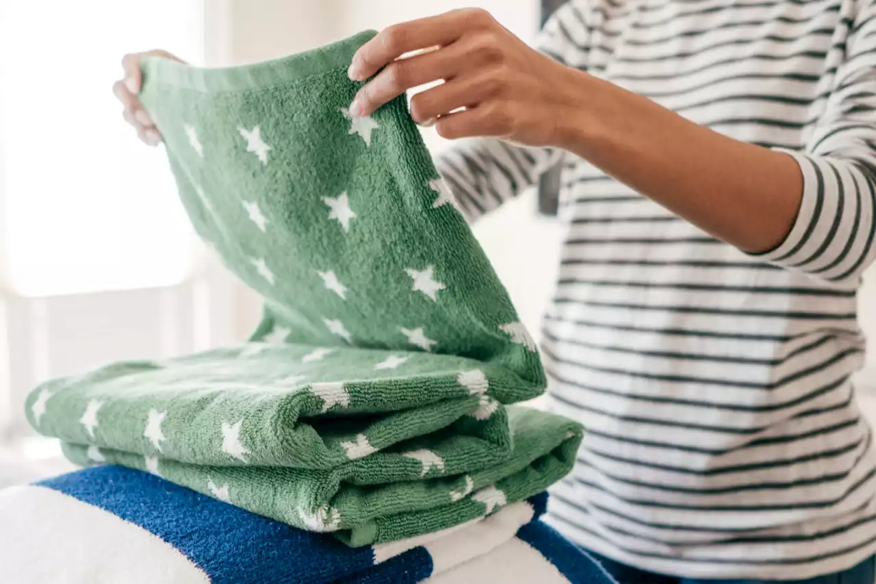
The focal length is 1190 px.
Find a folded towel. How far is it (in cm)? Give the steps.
Position in the image: (380, 500)
Edges: (75, 462), (569, 469)
Apparent span = √((569 - 75)² + (469 - 462)²) = 494 px
Actual span ≈ 37.8 cm
Distance = focal length × actual span / apparent span = 1190 × 37.8 / 494 = 91.1 cm
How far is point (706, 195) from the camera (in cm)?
100.2
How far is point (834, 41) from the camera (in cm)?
126.2
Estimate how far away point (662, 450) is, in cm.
132.6
